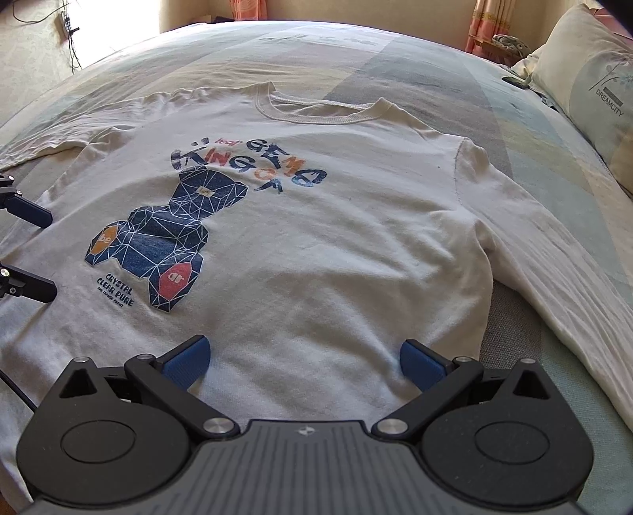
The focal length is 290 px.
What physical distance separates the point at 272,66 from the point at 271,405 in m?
0.518

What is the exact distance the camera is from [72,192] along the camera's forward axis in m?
0.226

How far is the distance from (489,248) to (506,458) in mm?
159

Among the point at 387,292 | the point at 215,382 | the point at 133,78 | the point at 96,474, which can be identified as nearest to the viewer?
the point at 96,474

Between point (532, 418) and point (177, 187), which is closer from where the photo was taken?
point (532, 418)

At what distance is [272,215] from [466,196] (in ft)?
0.526

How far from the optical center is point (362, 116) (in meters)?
0.289

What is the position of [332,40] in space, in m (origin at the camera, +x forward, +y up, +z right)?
(0.610, 0.622, 0.070)

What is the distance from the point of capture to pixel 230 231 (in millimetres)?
190

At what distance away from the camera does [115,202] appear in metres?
0.209

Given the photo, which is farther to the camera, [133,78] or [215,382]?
[133,78]

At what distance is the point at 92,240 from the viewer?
0.185 metres

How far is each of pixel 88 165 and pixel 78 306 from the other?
203mm

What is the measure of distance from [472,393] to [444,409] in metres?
0.021

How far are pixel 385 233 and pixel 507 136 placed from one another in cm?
31.9

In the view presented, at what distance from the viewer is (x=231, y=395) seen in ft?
0.431

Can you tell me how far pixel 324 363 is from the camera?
0.141 m

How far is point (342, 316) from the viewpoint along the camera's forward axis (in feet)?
0.504

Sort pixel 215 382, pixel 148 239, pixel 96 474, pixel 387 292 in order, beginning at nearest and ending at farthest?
pixel 96 474 → pixel 215 382 → pixel 387 292 → pixel 148 239

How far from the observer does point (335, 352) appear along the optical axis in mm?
145

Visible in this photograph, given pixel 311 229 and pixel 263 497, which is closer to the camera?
pixel 263 497

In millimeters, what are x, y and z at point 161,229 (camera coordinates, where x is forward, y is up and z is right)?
(192, 31, -104)

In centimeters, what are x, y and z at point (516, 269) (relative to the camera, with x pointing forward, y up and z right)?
(16.3, 0.2, 14.2)
